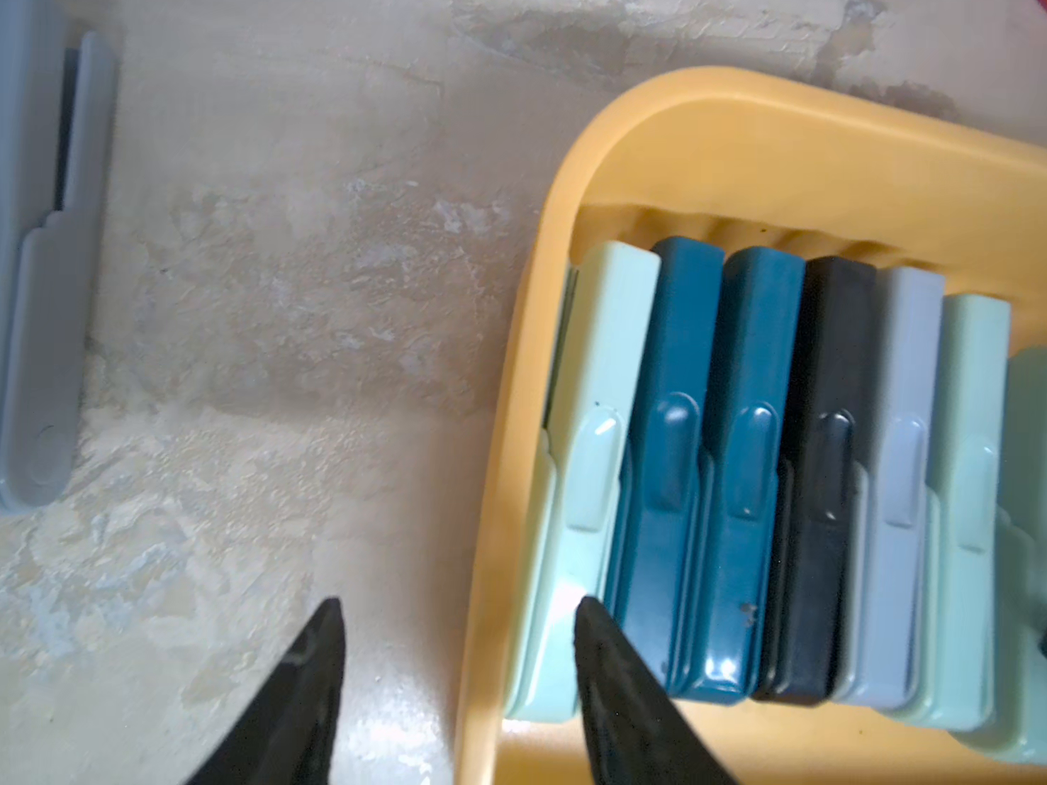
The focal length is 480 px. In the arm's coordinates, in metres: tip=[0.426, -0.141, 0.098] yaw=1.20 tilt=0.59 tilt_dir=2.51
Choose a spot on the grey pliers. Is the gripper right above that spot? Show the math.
Grey pliers: pixel (3, 264)
Where the gripper would land: (464, 601)
Offset right in the picture ≈ -0.122 m
Offset up in the picture ≈ 0.077 m
Picture right, in the arm's axes = (cos(yaw), sin(yaw)) = (cos(1.20), sin(1.20)) = (0.362, 0.932)
Picture up, in the arm's axes = (-sin(yaw), cos(yaw)) = (-0.932, 0.362)
Move = offset right × picture right + offset up × picture up = -0.122 × (0.362, 0.932) + 0.077 × (-0.932, 0.362) = (-0.116, -0.086) m
Target = tip + move = (0.426, -0.141) + (-0.116, -0.086) = (0.310, -0.227) m
Length of the move = √((-0.116)² + (-0.086)²) = 0.144 m
Lined up (within 0.02 m)? 0.144 ≥ 0.02, so no
